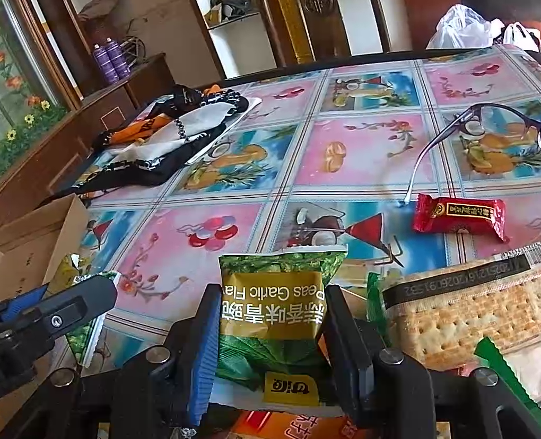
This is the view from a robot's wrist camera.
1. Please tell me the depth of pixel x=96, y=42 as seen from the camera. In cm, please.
Around 127.5 centimetres.
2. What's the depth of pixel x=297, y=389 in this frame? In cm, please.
Looks like 9.5 centimetres.
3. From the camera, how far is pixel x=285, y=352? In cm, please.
Pixel x=285, y=352 sits about 10.0 centimetres away.
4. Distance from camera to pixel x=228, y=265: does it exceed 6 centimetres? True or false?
True
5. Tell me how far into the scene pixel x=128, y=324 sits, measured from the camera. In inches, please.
Depth: 9.3 inches.
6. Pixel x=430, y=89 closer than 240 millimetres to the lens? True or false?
False
